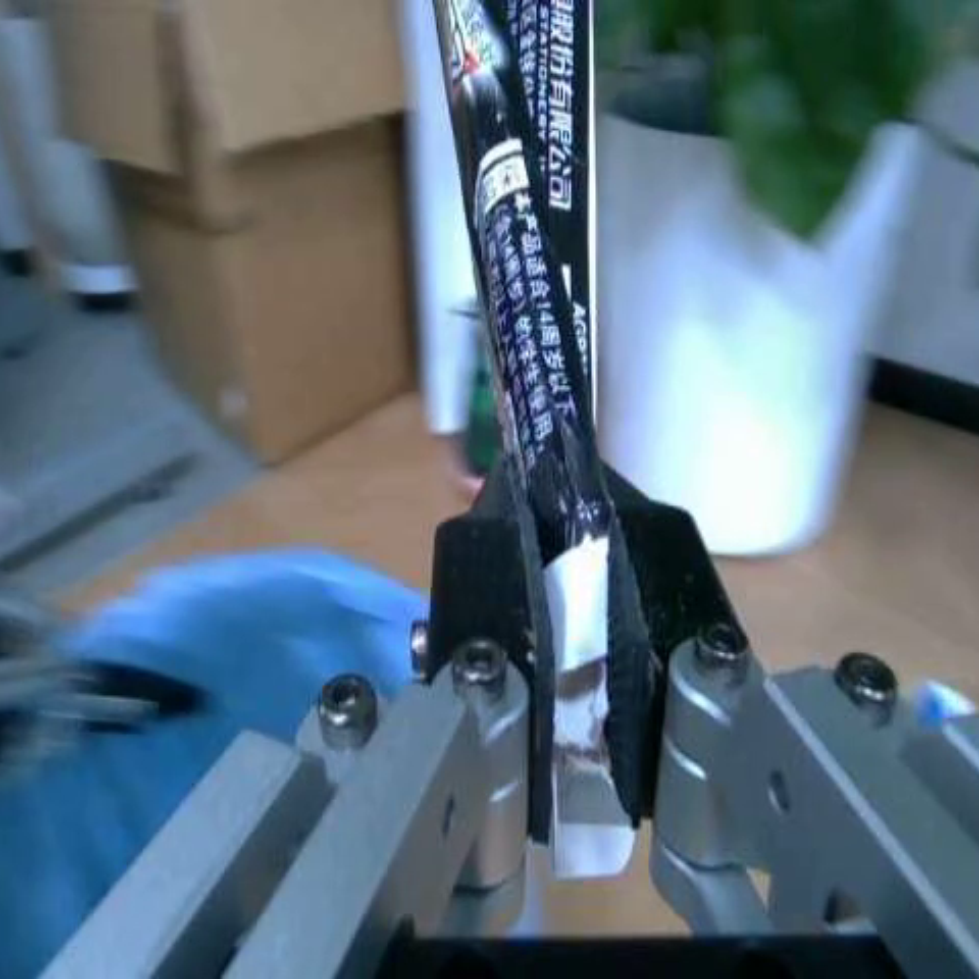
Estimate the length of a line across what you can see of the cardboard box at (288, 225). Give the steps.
True size ≈ 47.8 cm
Edge pixels: (126, 231), (403, 222)
Size in the image = √((403 − 126)² + (231 − 222)²) = 277 px
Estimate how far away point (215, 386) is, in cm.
111.2
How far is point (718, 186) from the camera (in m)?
0.698
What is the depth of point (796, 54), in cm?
56.2
